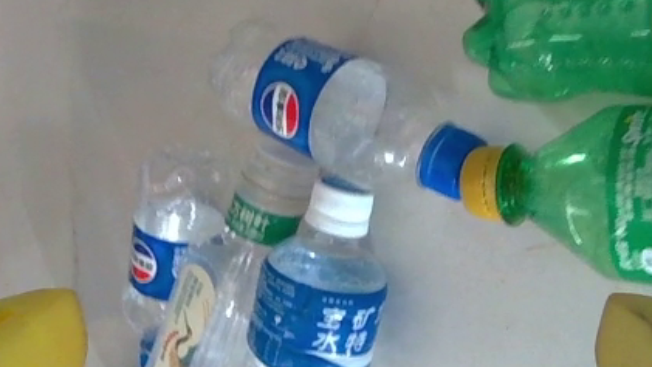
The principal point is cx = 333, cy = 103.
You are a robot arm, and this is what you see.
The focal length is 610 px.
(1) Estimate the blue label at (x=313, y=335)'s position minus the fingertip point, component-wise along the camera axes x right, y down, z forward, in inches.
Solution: (-0.4, 2.8, 7.1)
